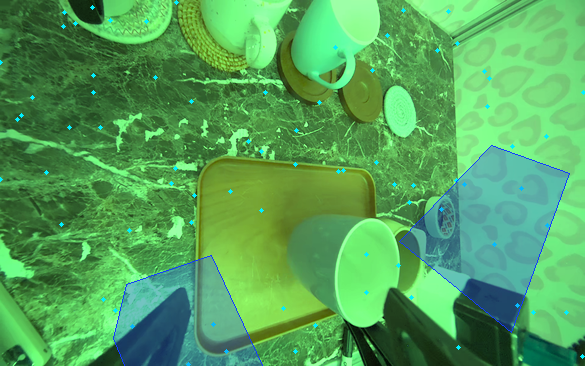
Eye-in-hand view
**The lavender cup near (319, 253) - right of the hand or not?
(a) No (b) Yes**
(b)

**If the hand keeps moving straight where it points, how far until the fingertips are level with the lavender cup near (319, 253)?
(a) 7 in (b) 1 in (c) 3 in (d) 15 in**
(c)

